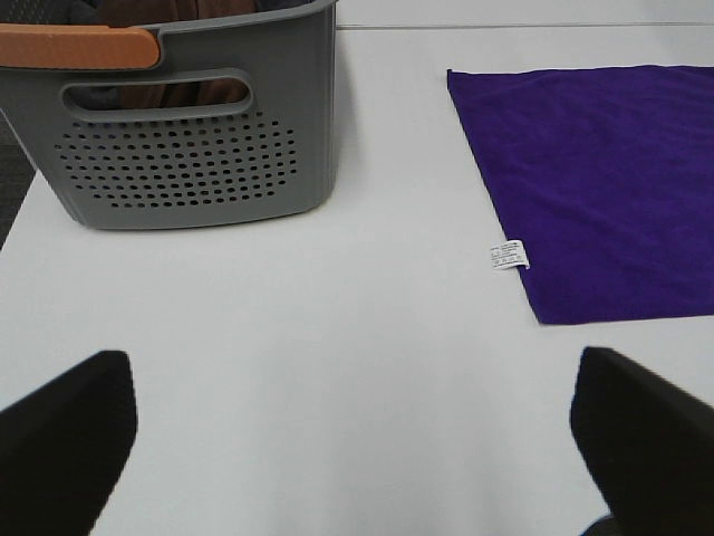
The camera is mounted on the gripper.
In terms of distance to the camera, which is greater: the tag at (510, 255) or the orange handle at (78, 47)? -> The tag is the farther one.
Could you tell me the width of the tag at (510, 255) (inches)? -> 1.1 in
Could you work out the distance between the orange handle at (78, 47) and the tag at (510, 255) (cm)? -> ~33.9 cm
